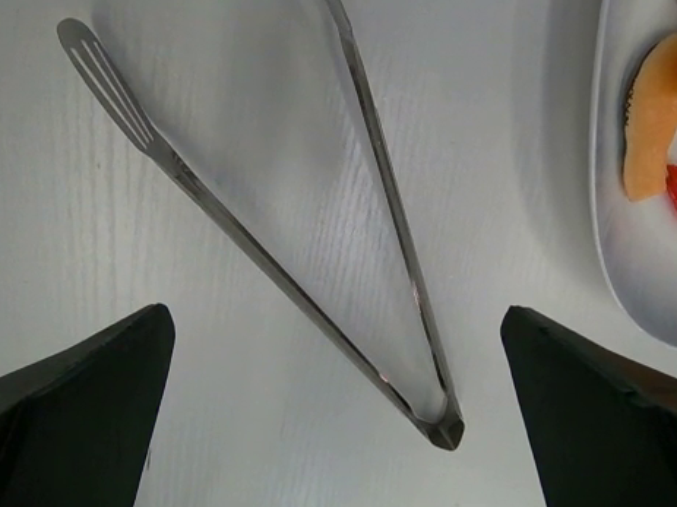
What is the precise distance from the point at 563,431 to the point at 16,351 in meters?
0.257

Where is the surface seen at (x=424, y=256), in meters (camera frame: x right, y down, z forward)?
(0.044, 0.001, 0.289)

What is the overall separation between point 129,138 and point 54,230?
55mm

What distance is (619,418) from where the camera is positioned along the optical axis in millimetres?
90

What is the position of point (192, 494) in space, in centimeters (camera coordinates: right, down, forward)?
(-8.1, 13.4, 31.8)

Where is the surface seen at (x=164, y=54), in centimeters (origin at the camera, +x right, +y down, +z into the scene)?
(-7.3, -8.4, 23.9)

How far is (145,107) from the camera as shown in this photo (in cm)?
24.5

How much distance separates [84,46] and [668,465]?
24.5 centimetres

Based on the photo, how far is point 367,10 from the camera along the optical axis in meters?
0.245

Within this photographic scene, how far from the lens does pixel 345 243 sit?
281 millimetres

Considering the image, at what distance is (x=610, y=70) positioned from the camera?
10.10 inches

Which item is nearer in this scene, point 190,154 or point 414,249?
point 190,154

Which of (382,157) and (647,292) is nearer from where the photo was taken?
(382,157)

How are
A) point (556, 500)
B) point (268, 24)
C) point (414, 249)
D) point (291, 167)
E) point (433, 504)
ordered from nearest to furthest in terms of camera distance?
1. point (556, 500)
2. point (268, 24)
3. point (291, 167)
4. point (414, 249)
5. point (433, 504)

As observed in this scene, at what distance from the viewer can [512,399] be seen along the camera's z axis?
0.329 m

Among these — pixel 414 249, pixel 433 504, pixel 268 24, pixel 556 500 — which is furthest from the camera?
pixel 433 504

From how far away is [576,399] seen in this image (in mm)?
106

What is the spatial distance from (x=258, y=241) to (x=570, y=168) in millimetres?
160

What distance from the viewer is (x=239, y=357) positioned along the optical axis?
0.963 feet

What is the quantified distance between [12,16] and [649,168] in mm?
291

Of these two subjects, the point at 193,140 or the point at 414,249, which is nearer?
the point at 193,140

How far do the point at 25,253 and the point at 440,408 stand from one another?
22.8 centimetres

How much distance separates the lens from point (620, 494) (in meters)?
0.090
